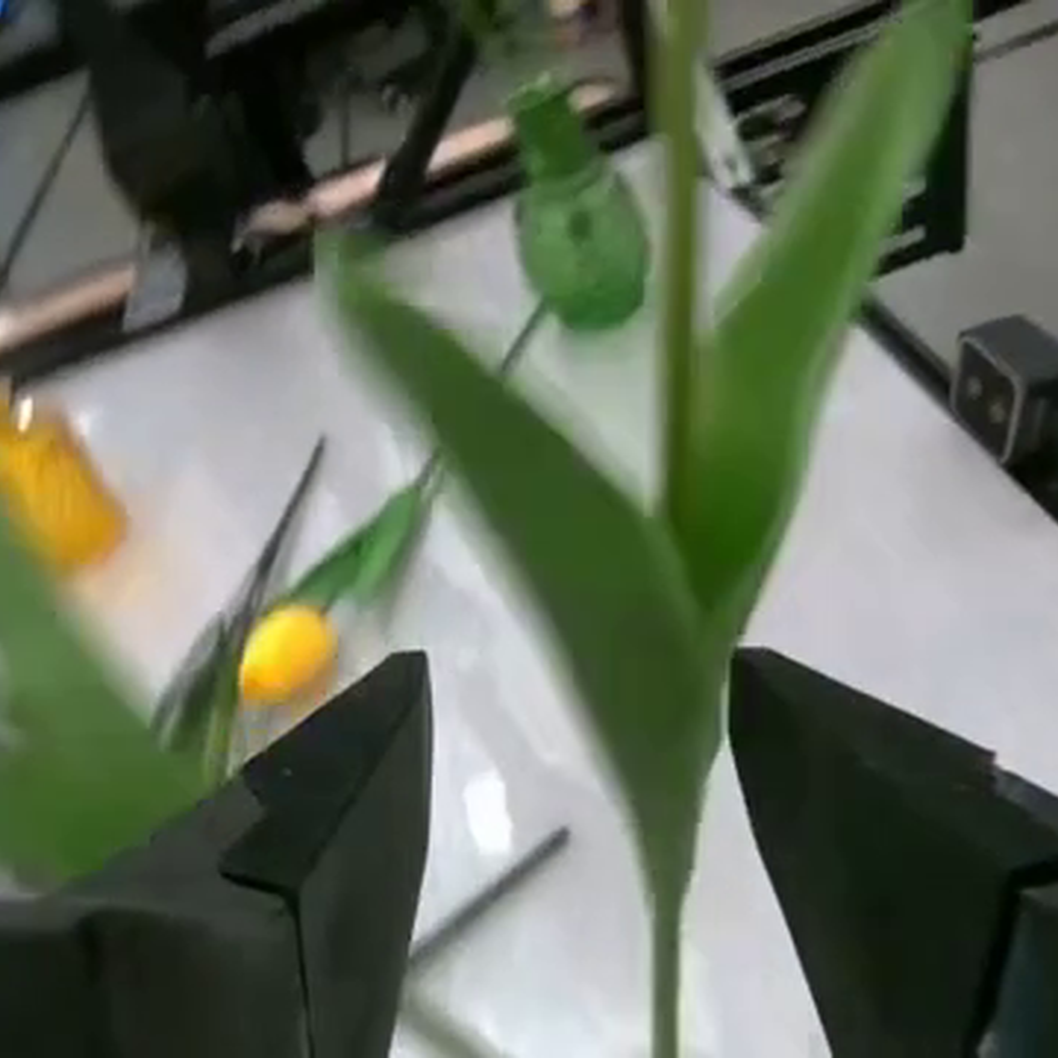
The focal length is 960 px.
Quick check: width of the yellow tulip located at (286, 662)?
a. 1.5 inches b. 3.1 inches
a. 1.5 inches
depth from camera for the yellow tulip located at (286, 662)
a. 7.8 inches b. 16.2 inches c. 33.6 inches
b. 16.2 inches
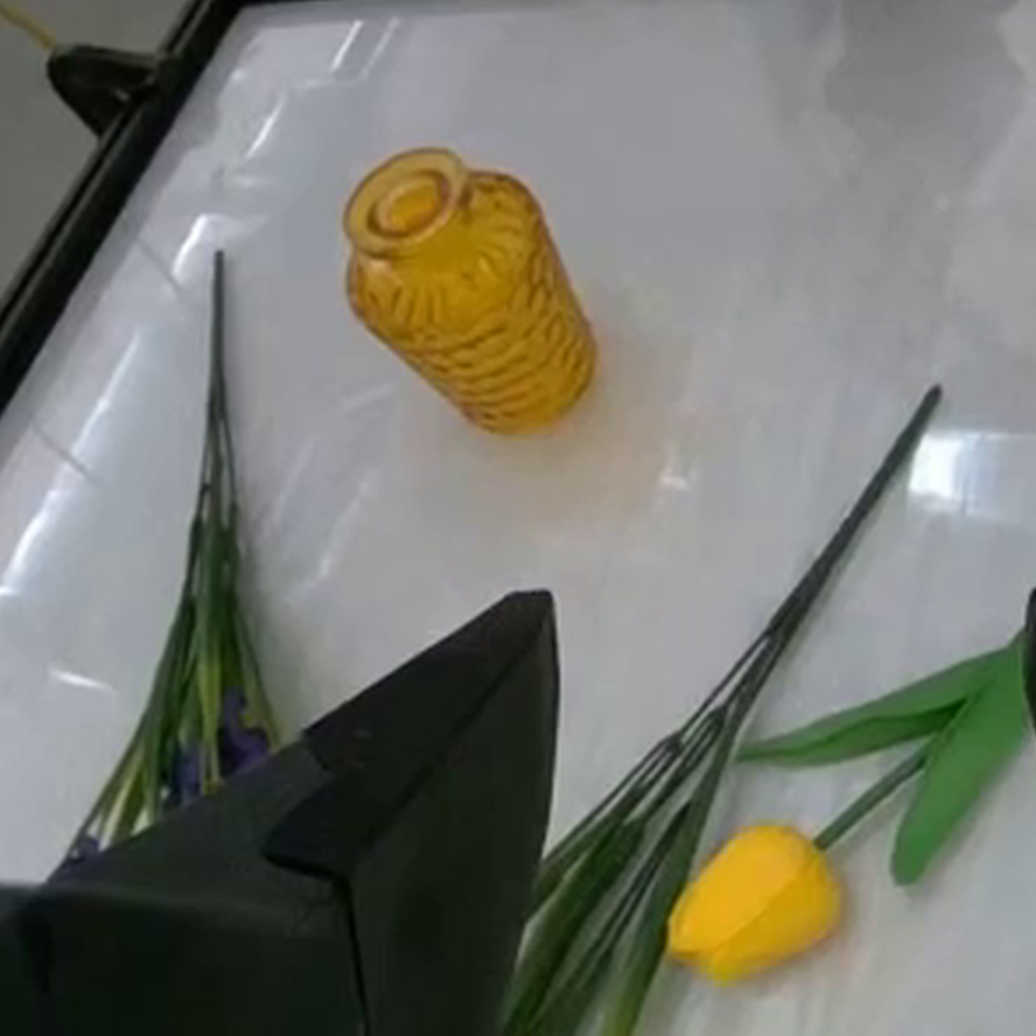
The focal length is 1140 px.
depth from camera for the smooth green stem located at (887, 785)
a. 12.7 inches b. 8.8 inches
a. 12.7 inches
